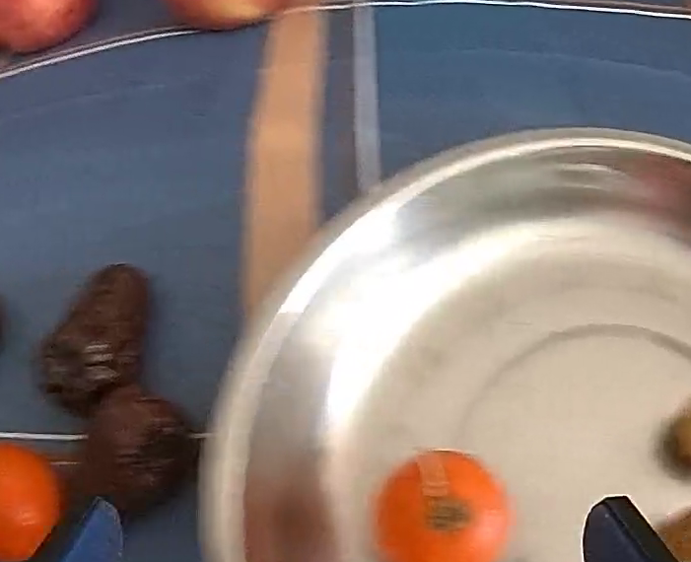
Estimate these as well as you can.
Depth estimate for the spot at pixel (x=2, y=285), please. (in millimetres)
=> 226 mm
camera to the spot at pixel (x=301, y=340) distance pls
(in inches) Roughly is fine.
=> 7 in
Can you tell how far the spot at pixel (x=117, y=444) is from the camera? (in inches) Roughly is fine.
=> 6 in
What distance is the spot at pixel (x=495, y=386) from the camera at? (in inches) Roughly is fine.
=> 7 in
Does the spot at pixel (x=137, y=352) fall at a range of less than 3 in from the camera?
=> No
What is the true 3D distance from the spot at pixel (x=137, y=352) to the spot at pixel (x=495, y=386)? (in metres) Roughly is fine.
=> 0.12 m
